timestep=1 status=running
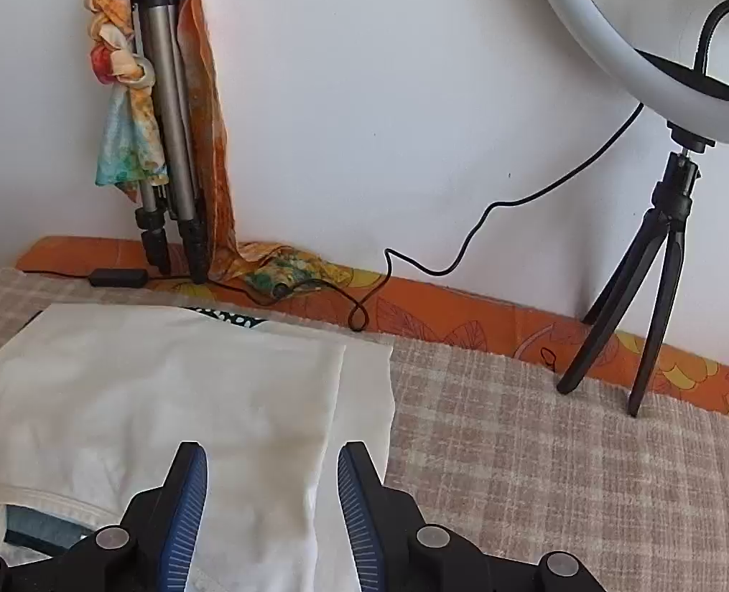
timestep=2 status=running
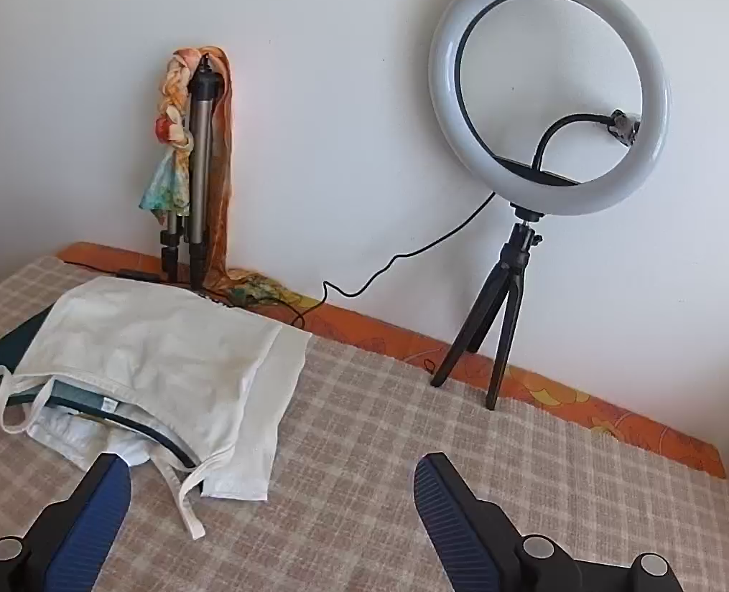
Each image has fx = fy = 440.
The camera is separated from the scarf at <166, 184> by 51.0 centimeters.
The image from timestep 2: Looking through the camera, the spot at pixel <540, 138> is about 43.8 centimeters away.
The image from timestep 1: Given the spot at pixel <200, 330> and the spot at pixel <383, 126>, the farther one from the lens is the spot at pixel <383, 126>.
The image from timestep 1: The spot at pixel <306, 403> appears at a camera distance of 24.0 centimeters.
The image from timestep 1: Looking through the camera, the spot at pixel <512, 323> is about 39.4 centimeters away.
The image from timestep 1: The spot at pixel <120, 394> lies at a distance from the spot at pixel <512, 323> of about 32.9 centimeters.
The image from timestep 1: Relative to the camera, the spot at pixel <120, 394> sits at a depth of 22.4 centimeters.
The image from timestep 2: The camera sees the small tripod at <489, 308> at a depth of 46.6 centimeters.
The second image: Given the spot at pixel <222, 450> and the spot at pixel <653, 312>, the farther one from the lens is the spot at pixel <653, 312>.
